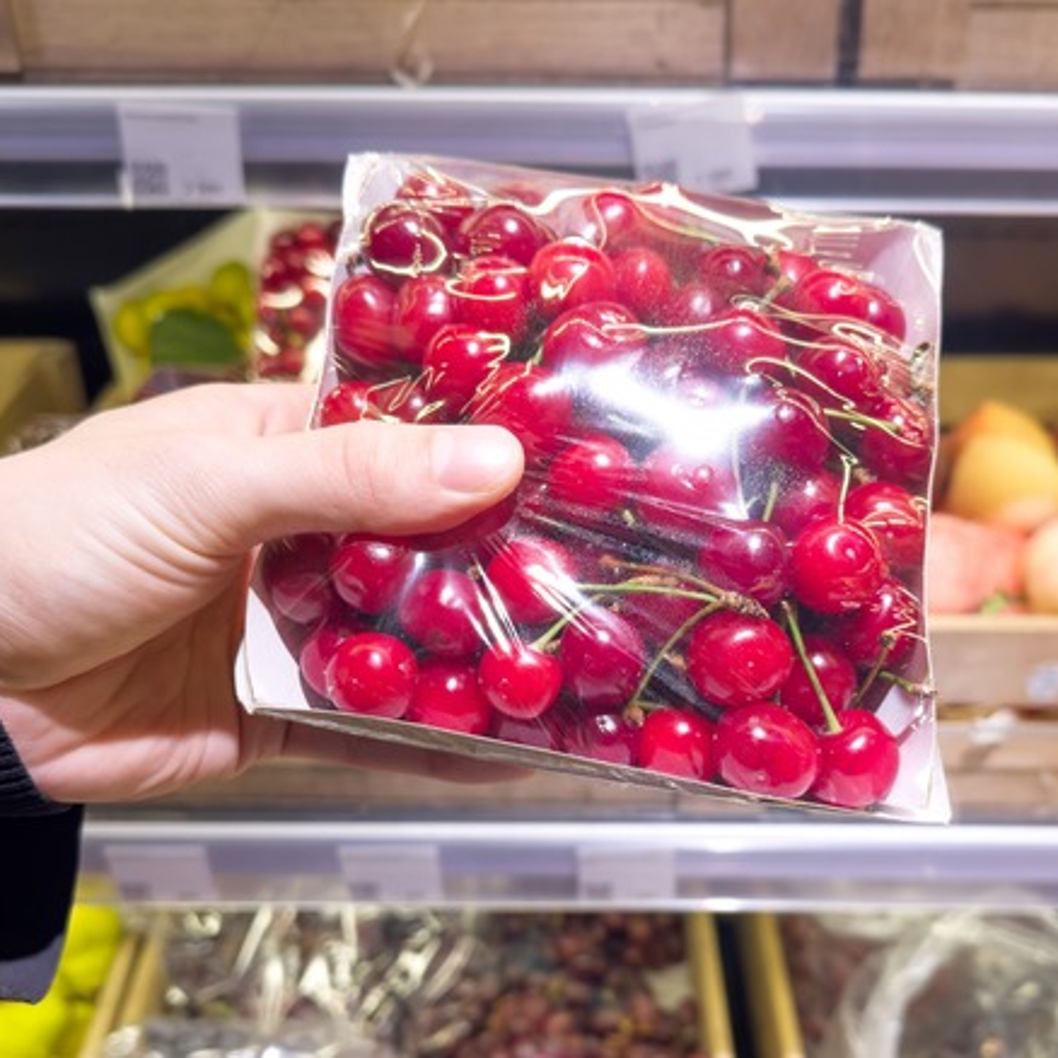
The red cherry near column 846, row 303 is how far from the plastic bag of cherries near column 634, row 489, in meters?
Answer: The distance is about 0.079 meters.
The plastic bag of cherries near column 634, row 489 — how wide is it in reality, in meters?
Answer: 0.153 meters wide.
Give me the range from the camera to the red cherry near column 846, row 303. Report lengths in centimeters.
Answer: 45.8 centimeters.
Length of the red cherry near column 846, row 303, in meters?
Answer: Probably 0.029 meters.
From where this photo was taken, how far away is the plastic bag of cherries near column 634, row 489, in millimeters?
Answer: The depth is 424 millimeters.
